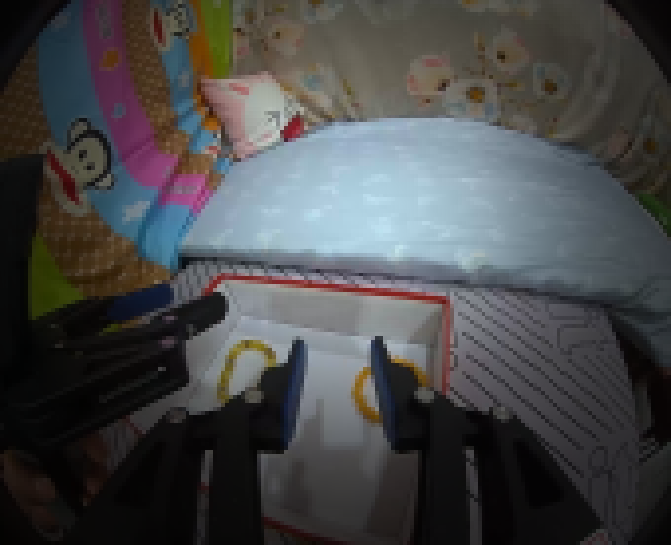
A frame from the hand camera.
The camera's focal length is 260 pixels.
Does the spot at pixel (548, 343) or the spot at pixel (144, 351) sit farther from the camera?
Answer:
The spot at pixel (548, 343) is the farther one.
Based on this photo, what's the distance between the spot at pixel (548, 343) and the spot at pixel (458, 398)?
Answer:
~12.5 centimeters
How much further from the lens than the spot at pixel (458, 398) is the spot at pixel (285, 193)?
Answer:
The gap is 27.5 centimeters.
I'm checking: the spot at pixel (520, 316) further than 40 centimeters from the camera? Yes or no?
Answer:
no
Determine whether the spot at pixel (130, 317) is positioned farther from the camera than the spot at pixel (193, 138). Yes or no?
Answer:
no
